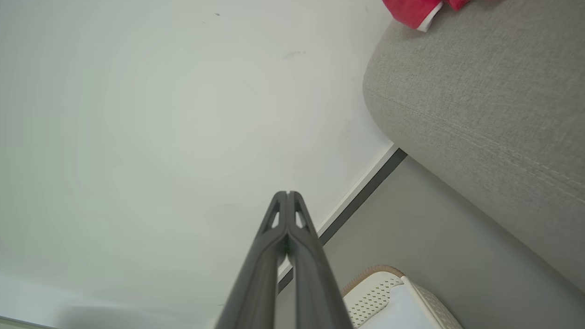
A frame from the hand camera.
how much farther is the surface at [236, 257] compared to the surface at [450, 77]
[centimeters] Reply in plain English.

The surface at [236, 257] sits 54.1 cm further back.

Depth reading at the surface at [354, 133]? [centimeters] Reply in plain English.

62.9 cm from the camera.

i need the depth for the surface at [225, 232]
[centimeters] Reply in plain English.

Close to 71.5 cm.

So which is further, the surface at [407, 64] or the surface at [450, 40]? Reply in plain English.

the surface at [407, 64]

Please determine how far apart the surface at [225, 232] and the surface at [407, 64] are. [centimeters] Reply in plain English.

It's about 65.7 cm.

